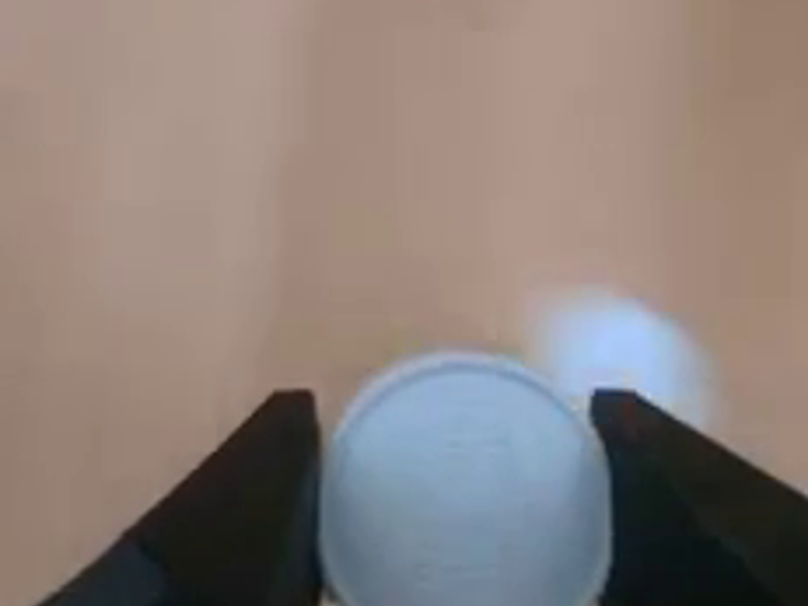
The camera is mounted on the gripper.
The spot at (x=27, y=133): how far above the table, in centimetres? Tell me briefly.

Its height is 0.0cm.

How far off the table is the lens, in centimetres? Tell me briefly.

It's 22.3cm up.

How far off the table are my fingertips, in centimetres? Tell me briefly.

The drop is 11.6cm.

